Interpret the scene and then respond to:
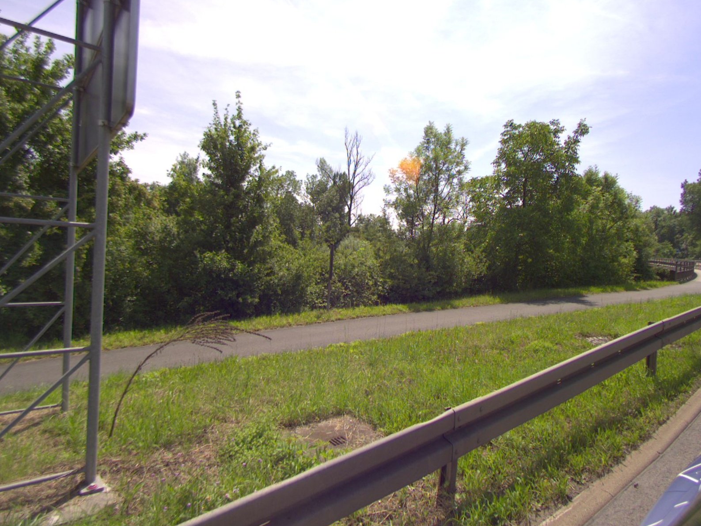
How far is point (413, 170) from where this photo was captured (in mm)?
16664

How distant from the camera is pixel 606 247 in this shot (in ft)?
78.3

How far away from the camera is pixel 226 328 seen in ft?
32.5

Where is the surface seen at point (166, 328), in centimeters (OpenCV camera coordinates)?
(-411, 141, 972)

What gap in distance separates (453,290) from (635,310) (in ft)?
17.6

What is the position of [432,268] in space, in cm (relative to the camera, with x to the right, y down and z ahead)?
(290, 20, 1564)

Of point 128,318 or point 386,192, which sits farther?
point 386,192

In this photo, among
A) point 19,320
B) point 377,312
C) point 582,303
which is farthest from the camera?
point 582,303

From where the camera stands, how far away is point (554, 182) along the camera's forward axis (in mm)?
18133

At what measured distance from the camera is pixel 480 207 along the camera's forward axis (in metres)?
20.1

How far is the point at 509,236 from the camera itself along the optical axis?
1669cm

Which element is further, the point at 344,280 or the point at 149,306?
the point at 344,280

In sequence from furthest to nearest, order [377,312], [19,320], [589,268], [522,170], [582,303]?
1. [589,268]
2. [522,170]
3. [582,303]
4. [377,312]
5. [19,320]

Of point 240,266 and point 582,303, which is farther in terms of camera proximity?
point 582,303

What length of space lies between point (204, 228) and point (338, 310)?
4449mm

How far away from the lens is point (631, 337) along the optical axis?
27.4 feet

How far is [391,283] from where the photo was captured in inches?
570

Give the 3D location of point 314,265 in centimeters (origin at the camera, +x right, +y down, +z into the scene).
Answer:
(-113, 9, 1373)

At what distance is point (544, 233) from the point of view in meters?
16.4

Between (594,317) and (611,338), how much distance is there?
7.53ft

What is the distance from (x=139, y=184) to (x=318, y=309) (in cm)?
568

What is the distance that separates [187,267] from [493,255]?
12189mm

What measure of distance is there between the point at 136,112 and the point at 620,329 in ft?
29.8
